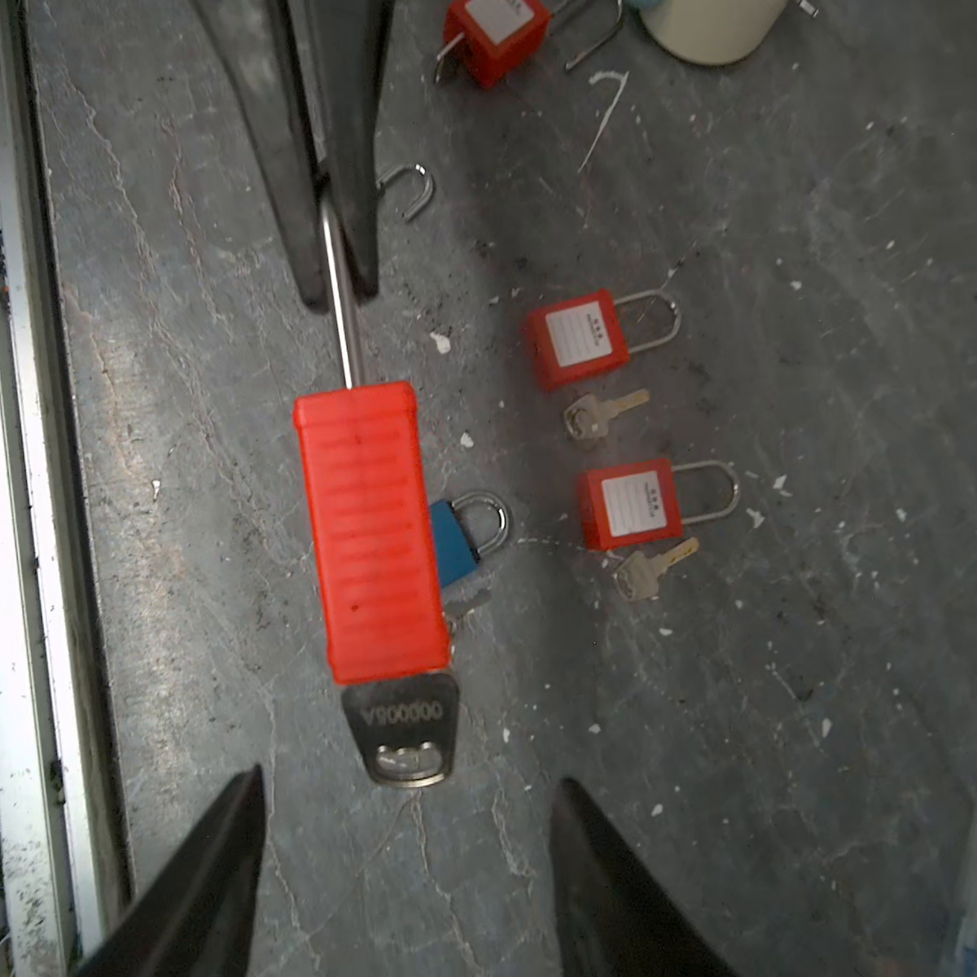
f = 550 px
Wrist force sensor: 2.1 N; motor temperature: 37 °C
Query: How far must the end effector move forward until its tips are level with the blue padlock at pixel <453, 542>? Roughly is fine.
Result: 7 in
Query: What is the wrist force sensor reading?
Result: 2.1 N
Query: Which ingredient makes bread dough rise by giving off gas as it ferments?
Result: Yeast
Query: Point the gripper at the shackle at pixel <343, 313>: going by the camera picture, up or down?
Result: Up
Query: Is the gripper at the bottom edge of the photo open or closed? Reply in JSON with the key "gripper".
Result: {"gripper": "open"}
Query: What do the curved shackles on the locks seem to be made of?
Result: They seem to be made of shiny metal.
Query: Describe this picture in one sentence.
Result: Several red padlocks, a blue one and some keys are seen above a scuffed grey surface, with one red padlock held up by dark jaws.
